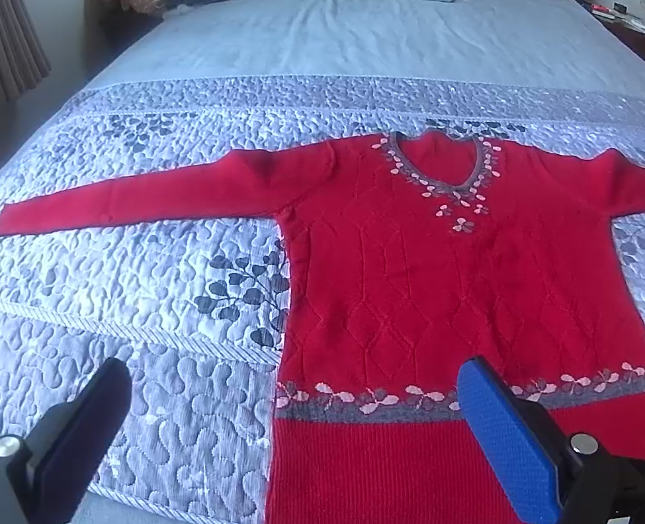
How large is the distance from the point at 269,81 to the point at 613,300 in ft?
2.427

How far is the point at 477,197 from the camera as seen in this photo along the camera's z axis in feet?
1.739

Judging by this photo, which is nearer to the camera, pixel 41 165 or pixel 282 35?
pixel 41 165

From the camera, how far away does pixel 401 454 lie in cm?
29.9

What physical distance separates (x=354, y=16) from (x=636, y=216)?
37.93 inches

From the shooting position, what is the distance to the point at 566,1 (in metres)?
1.317

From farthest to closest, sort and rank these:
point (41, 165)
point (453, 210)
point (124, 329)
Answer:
point (41, 165), point (453, 210), point (124, 329)

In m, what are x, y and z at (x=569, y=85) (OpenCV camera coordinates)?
(0.595, -0.406, 0.770)

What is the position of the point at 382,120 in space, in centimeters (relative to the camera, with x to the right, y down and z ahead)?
(10.8, -24.9, 68.3)

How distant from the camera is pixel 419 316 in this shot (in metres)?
0.392

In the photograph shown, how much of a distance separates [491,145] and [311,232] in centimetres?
36.1

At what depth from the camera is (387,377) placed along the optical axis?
34.5cm

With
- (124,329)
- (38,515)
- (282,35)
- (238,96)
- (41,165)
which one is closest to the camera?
(38,515)

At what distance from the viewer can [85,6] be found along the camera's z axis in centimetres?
135.3

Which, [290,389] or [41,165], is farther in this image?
[41,165]

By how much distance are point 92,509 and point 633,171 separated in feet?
2.813

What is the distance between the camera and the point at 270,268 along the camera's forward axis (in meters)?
0.443

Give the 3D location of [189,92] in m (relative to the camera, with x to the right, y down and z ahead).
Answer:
(-0.273, -0.351, 0.761)

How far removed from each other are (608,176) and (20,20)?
1563mm

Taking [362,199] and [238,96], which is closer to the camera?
[362,199]

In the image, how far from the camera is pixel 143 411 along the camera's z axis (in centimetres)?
31.8

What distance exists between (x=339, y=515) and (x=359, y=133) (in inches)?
22.31

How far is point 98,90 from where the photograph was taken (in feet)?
2.636
